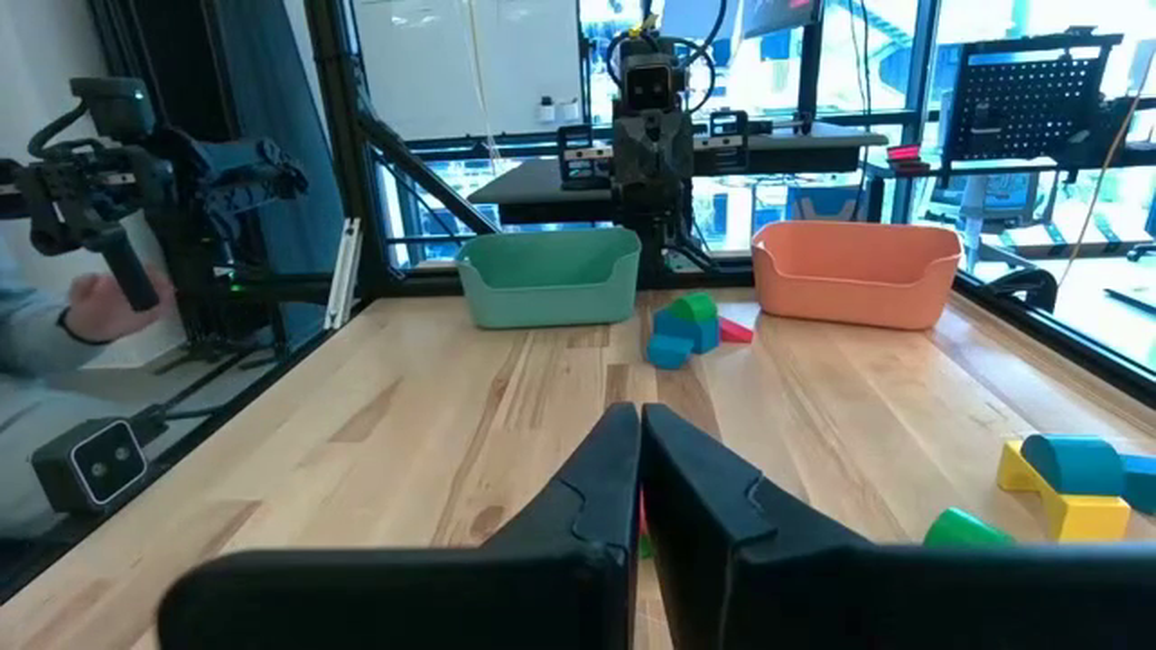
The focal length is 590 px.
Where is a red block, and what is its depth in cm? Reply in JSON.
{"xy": [732, 333], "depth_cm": 58.8}
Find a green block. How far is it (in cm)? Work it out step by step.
Location: (692, 307)
Endpoints: (669, 307), (716, 307)
Size in the image = 716 − 669 = 47 px
True size ≈ 4.4 cm
Depth = focal length × true size / size in the image = 590 × 4.4 / 47 = 55.2 cm
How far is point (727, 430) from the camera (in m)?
0.438
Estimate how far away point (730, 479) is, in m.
0.074
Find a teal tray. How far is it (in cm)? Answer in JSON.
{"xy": [564, 260], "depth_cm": 73.2}
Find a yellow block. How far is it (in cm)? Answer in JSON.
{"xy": [1086, 517], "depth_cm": 30.0}
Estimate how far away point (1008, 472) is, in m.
0.351
